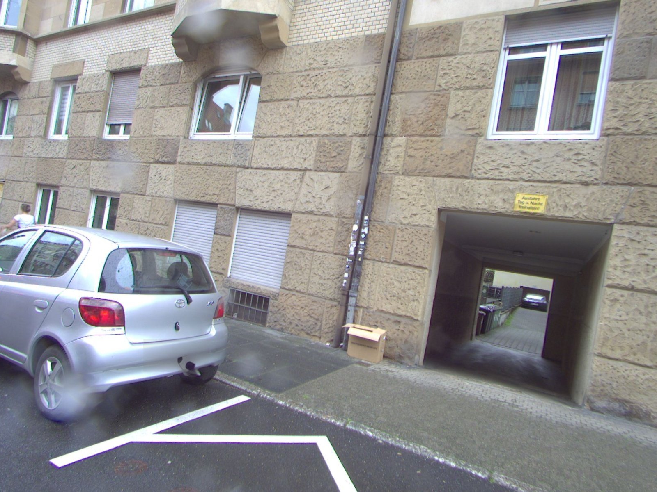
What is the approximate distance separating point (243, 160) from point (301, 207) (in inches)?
69.4

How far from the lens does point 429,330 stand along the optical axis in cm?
673

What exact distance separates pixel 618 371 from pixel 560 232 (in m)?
2.38

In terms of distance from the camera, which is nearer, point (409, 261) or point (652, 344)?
point (652, 344)

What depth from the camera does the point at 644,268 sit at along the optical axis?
5.02m

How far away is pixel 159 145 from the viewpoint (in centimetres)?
957

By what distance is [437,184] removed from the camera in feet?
20.7

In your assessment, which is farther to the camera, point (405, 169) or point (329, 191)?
point (329, 191)

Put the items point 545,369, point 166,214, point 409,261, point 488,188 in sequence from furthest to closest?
point 545,369, point 166,214, point 409,261, point 488,188

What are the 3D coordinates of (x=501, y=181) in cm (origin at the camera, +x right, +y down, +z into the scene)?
(247, -89, 592)

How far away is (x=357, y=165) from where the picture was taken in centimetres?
700

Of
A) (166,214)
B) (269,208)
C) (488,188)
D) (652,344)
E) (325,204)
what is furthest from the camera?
(166,214)

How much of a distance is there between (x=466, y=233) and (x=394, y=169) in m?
2.90

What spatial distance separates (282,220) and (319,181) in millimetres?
1081

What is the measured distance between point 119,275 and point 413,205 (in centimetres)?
444

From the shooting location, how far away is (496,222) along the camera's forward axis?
6786mm

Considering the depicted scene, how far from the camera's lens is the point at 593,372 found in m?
5.16

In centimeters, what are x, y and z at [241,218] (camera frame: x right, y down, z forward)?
(-178, -54, 825)

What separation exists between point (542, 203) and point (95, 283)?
5.40 meters

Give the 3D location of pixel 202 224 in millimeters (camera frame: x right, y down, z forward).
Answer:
(-2757, -450, 8800)

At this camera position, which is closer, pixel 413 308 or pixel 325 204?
pixel 413 308

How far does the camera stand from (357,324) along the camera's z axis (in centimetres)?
668

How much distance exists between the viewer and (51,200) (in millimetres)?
11956
